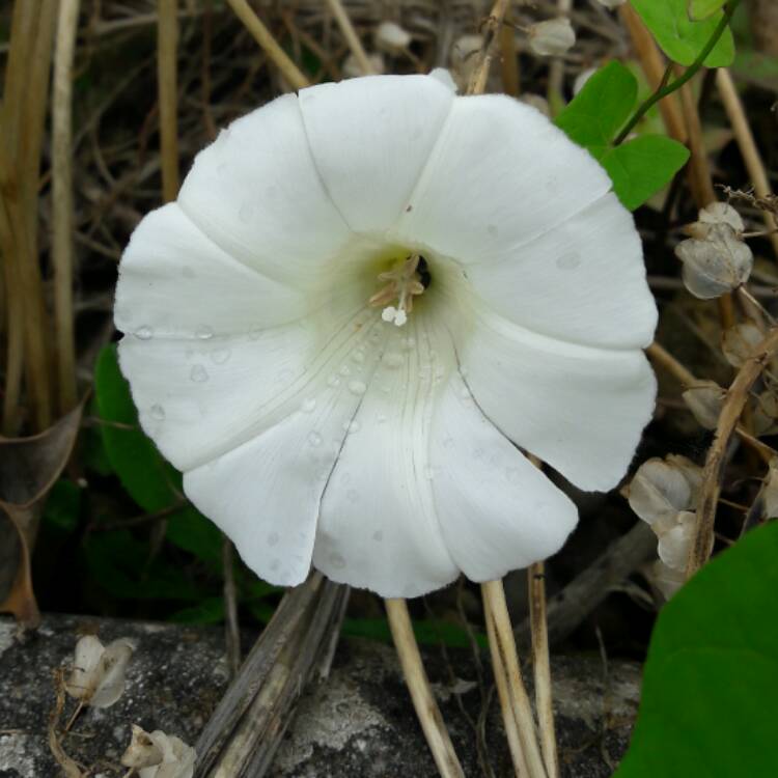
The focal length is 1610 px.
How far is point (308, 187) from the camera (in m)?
0.176
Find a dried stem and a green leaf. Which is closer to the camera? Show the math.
Dried stem: pixel (230, 609), depth ≈ 20.4 cm
Green leaf: pixel (130, 441), depth ≈ 22.6 cm
Compare the depths: 20.4 < 22.6
Closer: dried stem
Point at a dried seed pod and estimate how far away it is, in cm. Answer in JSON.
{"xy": [715, 261], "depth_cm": 18.6}
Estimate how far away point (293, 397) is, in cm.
19.5
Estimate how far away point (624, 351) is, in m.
0.173
